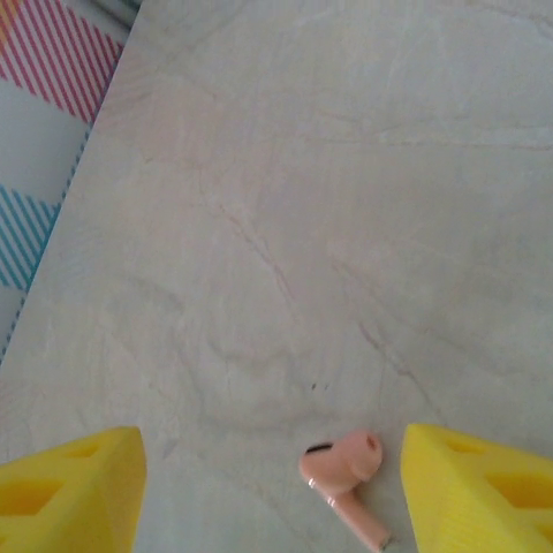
Horizontally, the pink earbud is offset from the gripper to the right.
Only counting the approach direction, the pink earbud is forward of the fingertip plane by 0.7 inches.
To be aimed dead at the pink earbud, I should move in my camera view down.
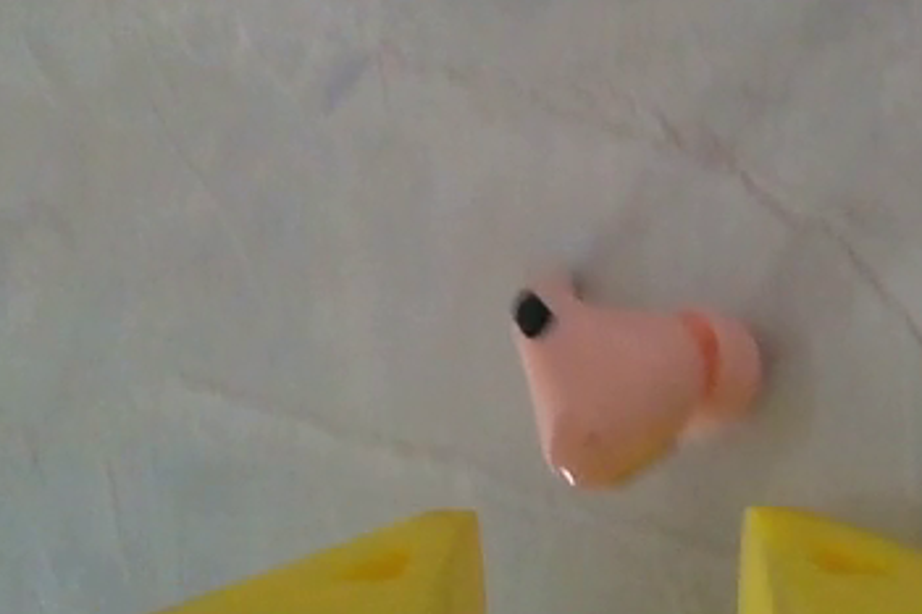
Only counting the approach direction, the pink earbud is forward of the fingertip plane by 0.5 inches.
To be aimed dead at the pink earbud, I should move in my camera view up.
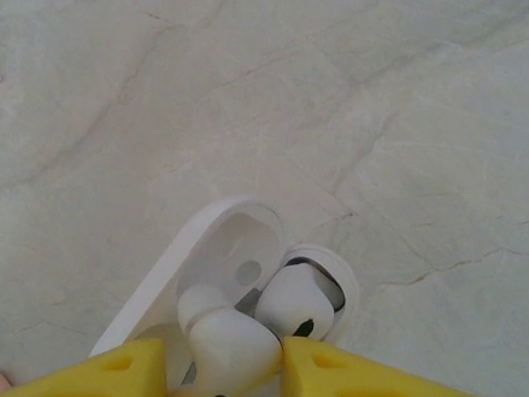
Only counting the approach direction, the earbud located at column 300, row 299 is forward of the fingertip plane by 0.2 inches.
To be aimed dead at the earbud located at column 300, row 299, I should move in my camera view up.
